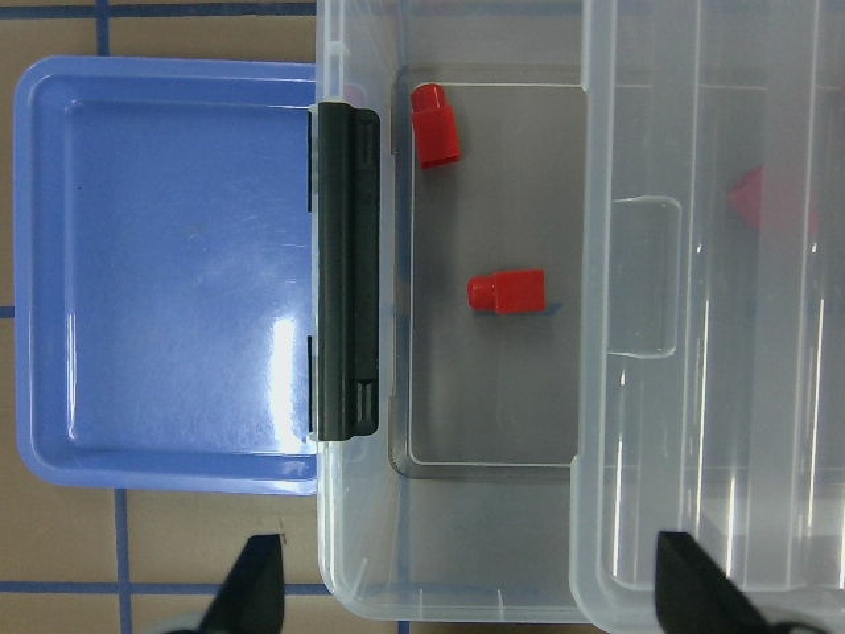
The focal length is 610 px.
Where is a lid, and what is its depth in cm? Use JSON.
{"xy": [163, 221], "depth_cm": 49.4}
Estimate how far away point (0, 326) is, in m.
0.50
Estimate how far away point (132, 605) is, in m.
0.52
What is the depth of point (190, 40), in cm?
48.6
